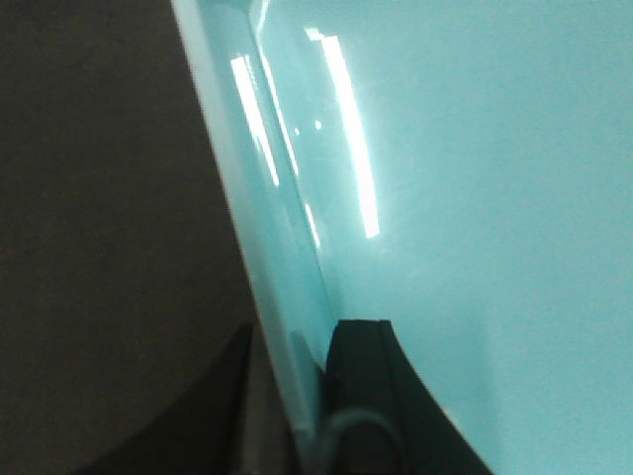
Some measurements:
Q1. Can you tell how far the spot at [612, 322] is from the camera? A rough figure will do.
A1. Its depth is about 17 centimeters.

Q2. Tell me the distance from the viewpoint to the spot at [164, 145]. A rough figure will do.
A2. Somewhere near 47 centimeters.

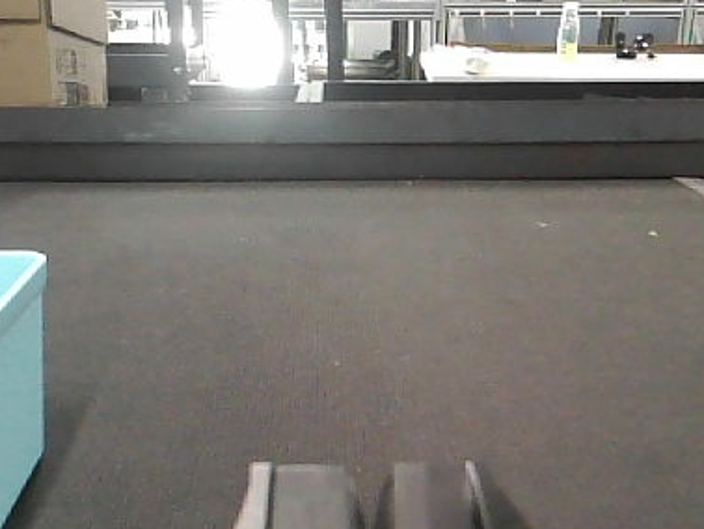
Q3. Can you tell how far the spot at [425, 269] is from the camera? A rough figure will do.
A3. Its depth is about 71 centimeters.

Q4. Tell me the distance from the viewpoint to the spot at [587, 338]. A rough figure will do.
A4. Somewhere near 59 centimeters.

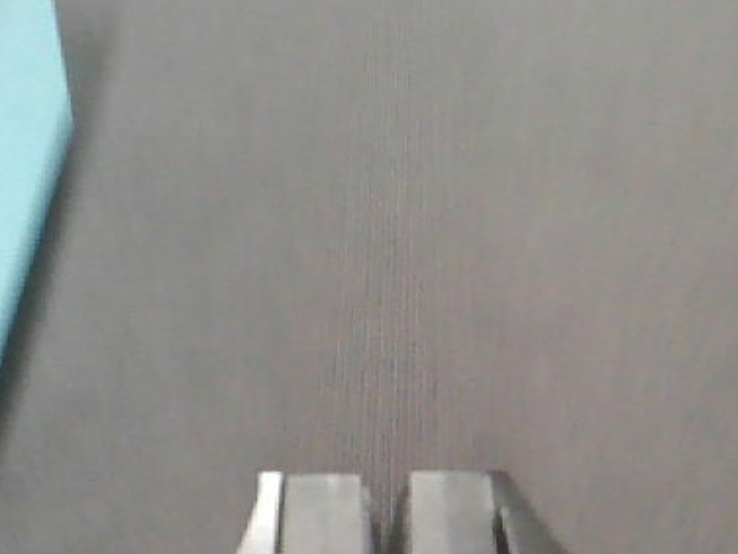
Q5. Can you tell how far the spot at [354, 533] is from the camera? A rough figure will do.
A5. Its depth is about 10 centimeters.

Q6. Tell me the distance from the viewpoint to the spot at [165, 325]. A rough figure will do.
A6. Somewhere near 35 centimeters.

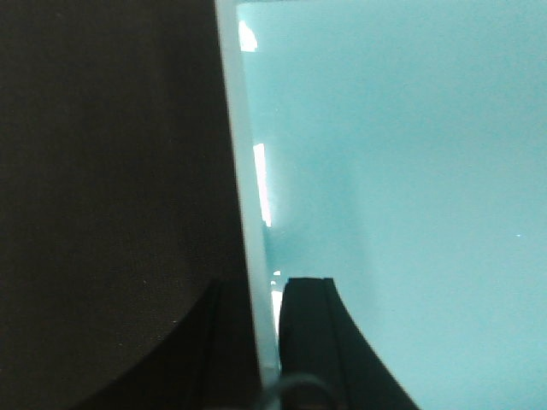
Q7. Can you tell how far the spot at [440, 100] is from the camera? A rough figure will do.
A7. Its depth is about 20 centimeters.

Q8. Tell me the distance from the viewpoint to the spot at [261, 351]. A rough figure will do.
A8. Somewhere near 9 centimeters.

